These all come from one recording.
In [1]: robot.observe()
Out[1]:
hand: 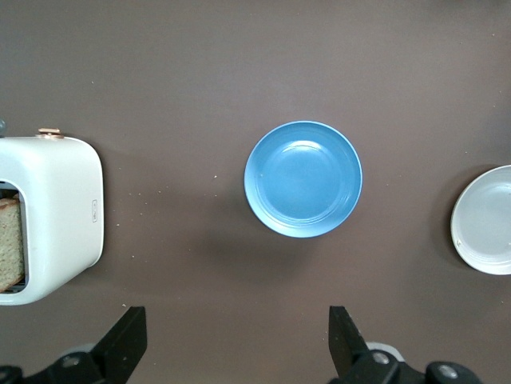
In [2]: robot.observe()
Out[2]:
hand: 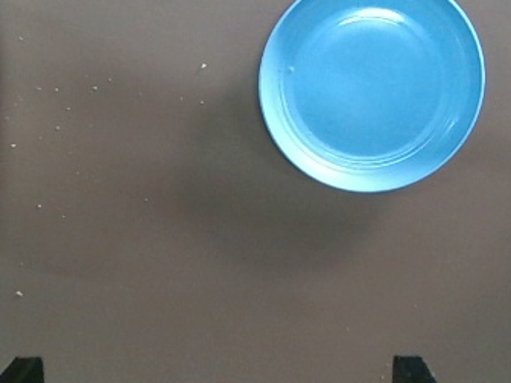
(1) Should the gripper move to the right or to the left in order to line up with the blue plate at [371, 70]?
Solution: Right.
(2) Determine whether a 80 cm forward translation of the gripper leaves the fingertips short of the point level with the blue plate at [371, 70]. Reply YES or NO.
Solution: NO.
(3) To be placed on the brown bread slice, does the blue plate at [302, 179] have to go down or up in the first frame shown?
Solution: Down.
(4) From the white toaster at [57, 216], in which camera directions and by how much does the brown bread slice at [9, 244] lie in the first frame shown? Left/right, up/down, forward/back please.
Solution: 4.0 cm left, then 3.3 cm down, then 3.0 cm back.
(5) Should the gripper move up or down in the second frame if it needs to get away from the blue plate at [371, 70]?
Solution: Down.
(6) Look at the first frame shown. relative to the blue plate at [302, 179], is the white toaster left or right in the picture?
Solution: Left.
